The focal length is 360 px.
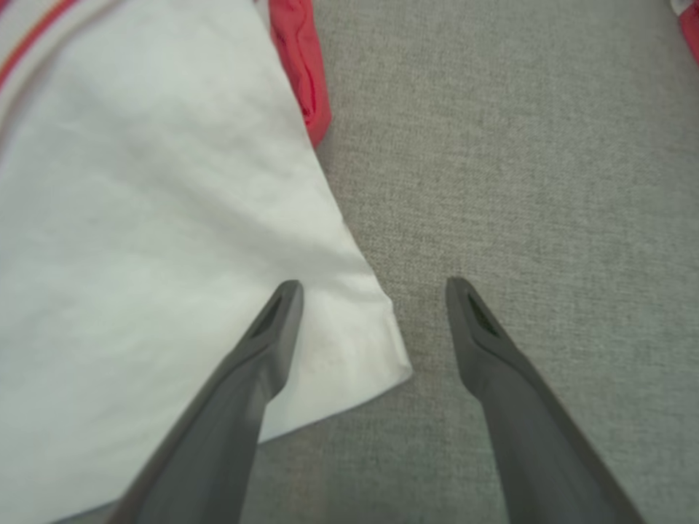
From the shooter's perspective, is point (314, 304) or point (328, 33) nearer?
point (314, 304)

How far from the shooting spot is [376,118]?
0.412ft

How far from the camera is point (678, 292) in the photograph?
114 mm

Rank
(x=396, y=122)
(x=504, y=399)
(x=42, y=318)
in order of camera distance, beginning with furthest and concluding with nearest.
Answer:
(x=396, y=122), (x=42, y=318), (x=504, y=399)

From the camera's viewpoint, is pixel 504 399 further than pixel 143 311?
No

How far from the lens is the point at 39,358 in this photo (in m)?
0.09

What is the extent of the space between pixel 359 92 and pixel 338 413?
107 millimetres

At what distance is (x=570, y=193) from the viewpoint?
12.2cm

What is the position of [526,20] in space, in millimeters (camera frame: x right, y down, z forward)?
(78, -107, 152)

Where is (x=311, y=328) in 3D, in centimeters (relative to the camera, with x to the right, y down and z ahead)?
(-1.1, 1.9, 10.1)

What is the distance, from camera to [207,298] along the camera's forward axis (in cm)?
9.9

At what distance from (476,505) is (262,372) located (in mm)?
69

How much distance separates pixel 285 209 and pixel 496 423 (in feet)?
0.22

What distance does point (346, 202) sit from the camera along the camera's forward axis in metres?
0.11

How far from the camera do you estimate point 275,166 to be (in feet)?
0.29

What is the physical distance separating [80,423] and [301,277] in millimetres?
68

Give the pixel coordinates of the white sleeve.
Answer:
(112, 218)

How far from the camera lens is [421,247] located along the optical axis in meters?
0.11
